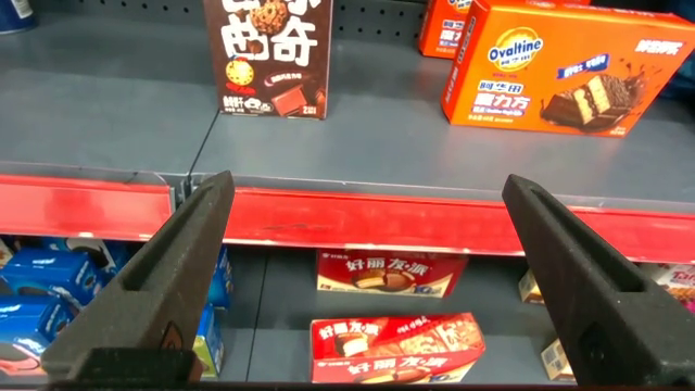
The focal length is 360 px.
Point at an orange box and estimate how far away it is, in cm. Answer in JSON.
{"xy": [565, 65], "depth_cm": 29.4}
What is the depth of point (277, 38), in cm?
27.3
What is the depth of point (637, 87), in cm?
30.6
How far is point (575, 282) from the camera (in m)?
0.09
